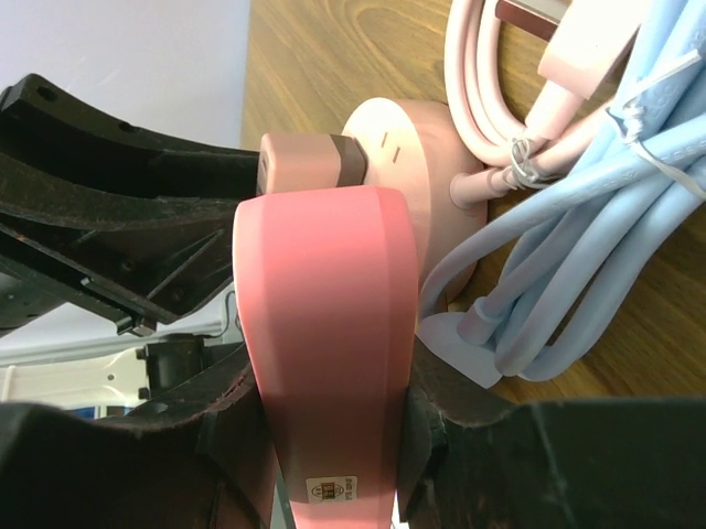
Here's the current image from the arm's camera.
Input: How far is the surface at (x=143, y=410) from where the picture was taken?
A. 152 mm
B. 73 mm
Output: B.
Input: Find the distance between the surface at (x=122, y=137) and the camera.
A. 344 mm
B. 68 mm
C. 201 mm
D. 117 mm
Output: C.
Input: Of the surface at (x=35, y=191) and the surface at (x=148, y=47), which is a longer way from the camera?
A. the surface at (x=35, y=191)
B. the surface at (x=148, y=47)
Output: B.
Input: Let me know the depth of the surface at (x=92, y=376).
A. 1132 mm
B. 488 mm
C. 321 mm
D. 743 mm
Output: B.
